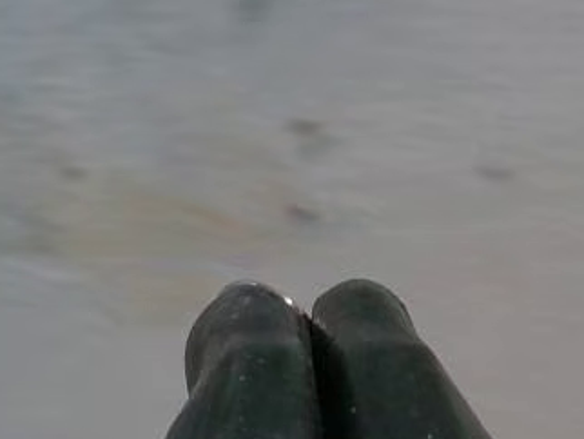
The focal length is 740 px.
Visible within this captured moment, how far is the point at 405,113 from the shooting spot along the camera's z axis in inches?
8.65

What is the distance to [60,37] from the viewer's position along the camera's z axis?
218mm

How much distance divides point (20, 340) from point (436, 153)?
0.167m

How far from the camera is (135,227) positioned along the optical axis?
0.813 feet

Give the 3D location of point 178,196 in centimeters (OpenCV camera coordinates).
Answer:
(-3.7, -0.7, 24.1)

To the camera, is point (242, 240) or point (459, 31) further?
point (242, 240)

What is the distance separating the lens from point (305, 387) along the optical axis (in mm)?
71

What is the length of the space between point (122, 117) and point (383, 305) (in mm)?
157

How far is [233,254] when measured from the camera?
250 mm

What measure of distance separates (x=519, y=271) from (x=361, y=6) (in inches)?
3.86

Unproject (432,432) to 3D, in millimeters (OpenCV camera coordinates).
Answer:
(12, 19, 65)

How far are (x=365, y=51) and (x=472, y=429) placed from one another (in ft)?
0.519

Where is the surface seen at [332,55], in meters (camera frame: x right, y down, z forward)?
(0.011, -0.046, 0.213)

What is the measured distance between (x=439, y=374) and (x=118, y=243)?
0.628 feet

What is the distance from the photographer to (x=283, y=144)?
0.228m

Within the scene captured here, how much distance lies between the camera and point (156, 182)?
0.239 metres

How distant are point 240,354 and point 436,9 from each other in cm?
15.6

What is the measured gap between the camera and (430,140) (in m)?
0.223

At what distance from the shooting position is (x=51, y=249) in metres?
0.253

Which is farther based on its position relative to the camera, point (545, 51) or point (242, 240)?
point (242, 240)
